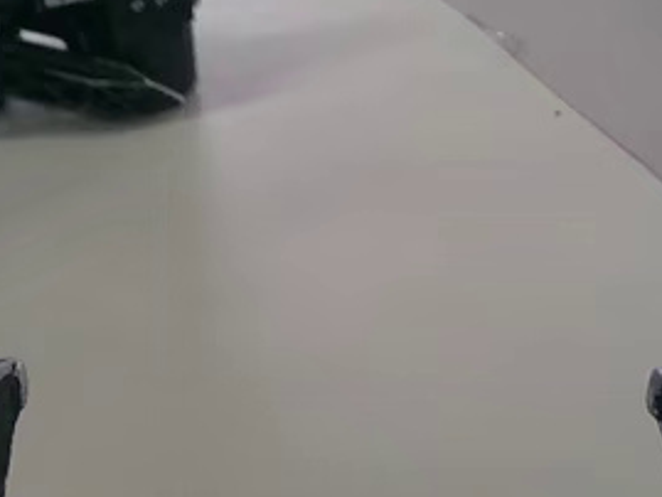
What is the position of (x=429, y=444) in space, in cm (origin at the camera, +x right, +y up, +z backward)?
(2.9, -5.7, -28.3)

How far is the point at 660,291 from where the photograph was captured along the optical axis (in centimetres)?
34.2

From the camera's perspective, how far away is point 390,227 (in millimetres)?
362

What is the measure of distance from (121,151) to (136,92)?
0.091 feet

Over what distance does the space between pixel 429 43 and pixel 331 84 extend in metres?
0.06

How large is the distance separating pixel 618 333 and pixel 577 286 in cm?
2.4

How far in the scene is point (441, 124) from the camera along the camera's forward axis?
417mm

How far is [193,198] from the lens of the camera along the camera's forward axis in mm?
373

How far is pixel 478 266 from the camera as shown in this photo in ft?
1.14

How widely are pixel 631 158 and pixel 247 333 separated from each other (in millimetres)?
184

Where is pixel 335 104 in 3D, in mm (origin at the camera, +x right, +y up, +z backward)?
(2, 63, -426)

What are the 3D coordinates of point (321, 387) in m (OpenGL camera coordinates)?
(-0.003, -0.043, -0.298)

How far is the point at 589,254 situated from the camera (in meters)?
0.35

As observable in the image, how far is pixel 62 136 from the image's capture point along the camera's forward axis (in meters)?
0.40

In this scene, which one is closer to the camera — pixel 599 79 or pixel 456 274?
pixel 456 274

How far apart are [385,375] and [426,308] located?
1.38 inches

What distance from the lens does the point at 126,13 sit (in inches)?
15.30

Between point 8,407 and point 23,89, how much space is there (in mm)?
324

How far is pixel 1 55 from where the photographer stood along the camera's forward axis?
15.17 inches
